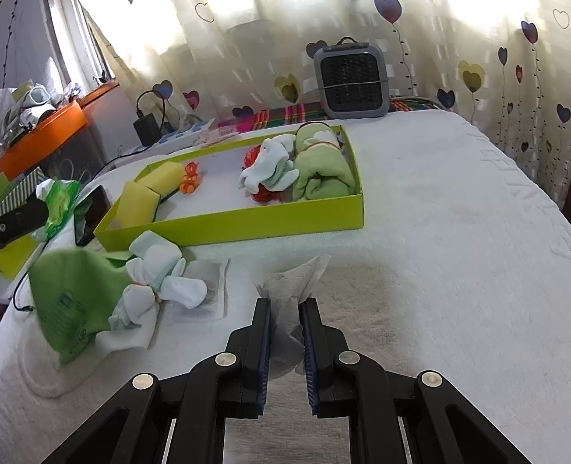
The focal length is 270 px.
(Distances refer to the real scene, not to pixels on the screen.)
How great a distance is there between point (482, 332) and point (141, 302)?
0.757 ft

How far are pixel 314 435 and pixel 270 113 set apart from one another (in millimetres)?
570

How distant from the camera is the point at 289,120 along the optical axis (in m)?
0.487

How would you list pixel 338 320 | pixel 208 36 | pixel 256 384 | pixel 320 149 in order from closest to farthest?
pixel 256 384 < pixel 338 320 < pixel 320 149 < pixel 208 36

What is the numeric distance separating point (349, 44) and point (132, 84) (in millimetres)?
487

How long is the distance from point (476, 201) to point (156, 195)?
0.318 meters

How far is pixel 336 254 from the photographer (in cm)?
20.0

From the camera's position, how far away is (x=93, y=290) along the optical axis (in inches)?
6.77

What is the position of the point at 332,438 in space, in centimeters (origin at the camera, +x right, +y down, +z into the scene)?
(2.4, 10.5, 10.6)

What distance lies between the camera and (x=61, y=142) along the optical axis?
1.439 ft

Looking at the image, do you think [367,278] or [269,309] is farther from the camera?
[367,278]

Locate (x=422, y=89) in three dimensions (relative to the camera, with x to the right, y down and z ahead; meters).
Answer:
(0.307, -0.320, 0.485)

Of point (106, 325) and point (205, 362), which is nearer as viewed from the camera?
point (205, 362)

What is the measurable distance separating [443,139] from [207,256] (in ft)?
1.055

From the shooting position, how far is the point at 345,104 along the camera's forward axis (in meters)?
0.405

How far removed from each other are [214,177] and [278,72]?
0.333 meters

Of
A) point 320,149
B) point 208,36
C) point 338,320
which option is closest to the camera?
point 338,320

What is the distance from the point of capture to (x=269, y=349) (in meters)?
0.097

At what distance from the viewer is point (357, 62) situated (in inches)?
14.01

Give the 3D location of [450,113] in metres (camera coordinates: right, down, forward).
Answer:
(0.279, -0.201, 0.360)

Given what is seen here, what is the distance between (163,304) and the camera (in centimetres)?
19.9

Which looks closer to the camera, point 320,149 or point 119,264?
point 119,264

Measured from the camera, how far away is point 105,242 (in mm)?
248
